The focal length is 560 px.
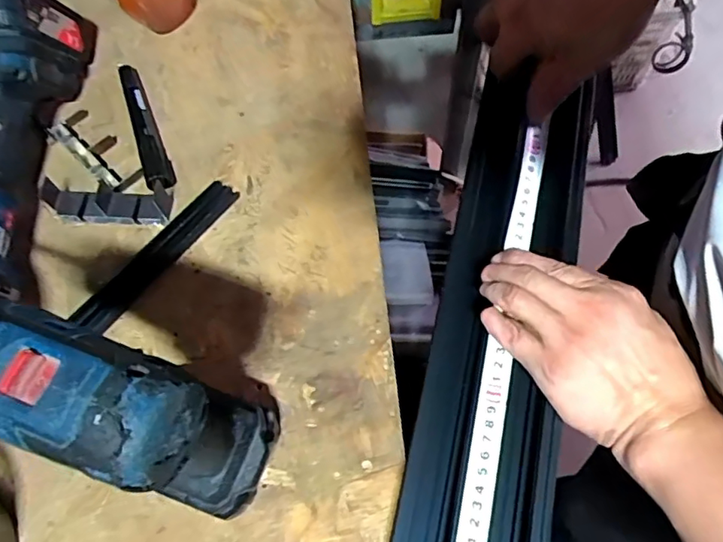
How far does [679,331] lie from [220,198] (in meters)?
0.361

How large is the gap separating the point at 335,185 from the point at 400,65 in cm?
132.0

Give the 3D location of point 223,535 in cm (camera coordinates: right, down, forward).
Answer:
(-9.1, 17.4, 36.5)

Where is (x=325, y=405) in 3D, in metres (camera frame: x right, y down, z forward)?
(-0.026, 0.095, 0.393)

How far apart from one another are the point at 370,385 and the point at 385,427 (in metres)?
0.031

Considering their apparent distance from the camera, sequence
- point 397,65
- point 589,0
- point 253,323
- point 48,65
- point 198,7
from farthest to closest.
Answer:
point 397,65, point 198,7, point 48,65, point 253,323, point 589,0

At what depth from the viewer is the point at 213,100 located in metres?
0.515

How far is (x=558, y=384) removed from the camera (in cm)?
34.4

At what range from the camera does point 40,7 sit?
45.7cm

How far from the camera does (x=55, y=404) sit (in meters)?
0.186

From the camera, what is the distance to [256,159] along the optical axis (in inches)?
19.12

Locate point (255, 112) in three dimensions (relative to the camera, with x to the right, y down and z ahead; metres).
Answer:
(-0.097, -0.144, 0.507)

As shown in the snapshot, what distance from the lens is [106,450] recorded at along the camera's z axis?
18.0cm

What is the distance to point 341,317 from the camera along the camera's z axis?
1.378 ft

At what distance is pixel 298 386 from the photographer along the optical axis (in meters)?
0.400

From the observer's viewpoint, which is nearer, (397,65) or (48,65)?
(48,65)

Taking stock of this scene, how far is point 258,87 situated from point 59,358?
38.2 cm

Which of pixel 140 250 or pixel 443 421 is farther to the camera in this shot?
pixel 140 250

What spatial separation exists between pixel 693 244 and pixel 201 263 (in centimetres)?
34.8

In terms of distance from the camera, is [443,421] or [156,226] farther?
[156,226]

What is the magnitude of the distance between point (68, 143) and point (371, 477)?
38.5cm

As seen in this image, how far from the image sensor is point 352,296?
0.427 m

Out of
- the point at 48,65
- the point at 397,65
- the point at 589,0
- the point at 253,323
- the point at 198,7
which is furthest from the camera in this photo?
the point at 397,65
